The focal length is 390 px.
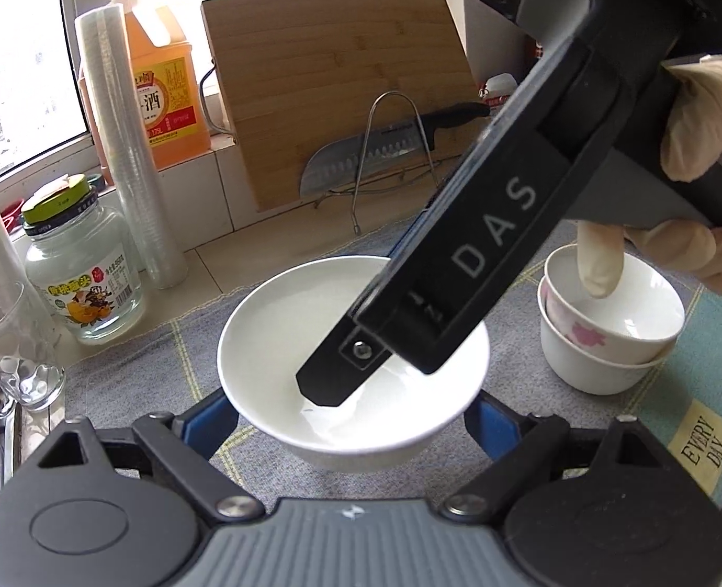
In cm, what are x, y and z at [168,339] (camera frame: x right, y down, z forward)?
(-16.9, 4.0, 31.1)

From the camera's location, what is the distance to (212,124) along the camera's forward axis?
0.446 metres

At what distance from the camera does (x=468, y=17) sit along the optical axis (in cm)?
50.9

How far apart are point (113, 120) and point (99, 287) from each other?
154 millimetres

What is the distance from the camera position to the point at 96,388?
0.269 meters

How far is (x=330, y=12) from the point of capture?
1.226 feet

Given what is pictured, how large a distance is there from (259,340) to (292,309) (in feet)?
0.083

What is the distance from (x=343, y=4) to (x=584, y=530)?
0.517m

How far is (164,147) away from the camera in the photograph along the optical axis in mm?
374

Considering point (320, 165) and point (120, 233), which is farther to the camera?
point (320, 165)

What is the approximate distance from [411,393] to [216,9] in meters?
0.415

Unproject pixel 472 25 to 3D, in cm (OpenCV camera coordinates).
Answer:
(18.9, -45.0, 52.0)

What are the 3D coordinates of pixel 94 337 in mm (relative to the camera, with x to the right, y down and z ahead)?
(-259, 42, 313)

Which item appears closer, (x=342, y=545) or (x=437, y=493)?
(x=342, y=545)

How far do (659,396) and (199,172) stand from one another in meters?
0.502

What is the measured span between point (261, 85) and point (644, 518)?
427mm

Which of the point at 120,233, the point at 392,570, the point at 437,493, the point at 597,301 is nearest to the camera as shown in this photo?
the point at 392,570

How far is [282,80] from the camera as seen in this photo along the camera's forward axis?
14.25 inches

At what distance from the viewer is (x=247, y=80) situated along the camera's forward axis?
13.58 inches

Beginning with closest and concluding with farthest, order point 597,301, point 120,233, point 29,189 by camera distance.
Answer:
point 597,301, point 120,233, point 29,189

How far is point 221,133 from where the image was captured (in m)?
0.473

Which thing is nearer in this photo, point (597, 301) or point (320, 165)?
point (597, 301)

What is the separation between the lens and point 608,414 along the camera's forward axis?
21.9cm
